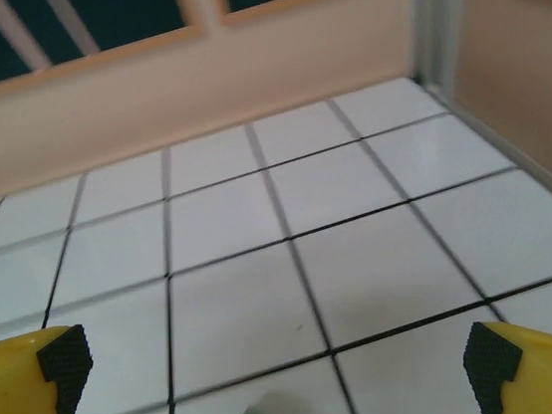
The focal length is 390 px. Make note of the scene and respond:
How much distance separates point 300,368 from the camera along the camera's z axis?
0.758ft

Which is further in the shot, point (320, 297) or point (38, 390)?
point (320, 297)

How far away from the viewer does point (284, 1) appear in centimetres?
42.4

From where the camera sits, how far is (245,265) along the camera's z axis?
296 millimetres

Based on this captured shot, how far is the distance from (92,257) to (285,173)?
18.6cm

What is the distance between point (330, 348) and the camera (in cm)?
23.7

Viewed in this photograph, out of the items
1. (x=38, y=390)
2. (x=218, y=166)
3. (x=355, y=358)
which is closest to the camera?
(x=38, y=390)

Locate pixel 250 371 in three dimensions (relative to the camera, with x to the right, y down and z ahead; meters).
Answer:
(-0.015, 0.099, 0.236)

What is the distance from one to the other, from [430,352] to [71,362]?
0.196m

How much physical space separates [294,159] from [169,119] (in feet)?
0.589

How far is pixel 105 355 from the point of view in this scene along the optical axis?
0.263 metres

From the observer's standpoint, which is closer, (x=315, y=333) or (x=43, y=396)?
(x=43, y=396)

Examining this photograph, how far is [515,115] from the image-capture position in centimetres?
38.4

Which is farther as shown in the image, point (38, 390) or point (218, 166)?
point (218, 166)

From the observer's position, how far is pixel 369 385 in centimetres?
21.7

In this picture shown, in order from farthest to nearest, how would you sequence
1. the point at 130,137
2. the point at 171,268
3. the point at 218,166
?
1. the point at 130,137
2. the point at 218,166
3. the point at 171,268

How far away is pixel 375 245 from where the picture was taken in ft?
0.938

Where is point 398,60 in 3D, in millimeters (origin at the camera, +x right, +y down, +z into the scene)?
(152, -183, 488)

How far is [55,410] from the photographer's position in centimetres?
8.1

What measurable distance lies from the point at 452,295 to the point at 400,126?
0.193 metres

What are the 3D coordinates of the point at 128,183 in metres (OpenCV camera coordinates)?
(-0.155, -0.025, 0.408)

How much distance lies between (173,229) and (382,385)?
0.208 metres

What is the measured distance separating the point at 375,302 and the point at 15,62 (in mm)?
422
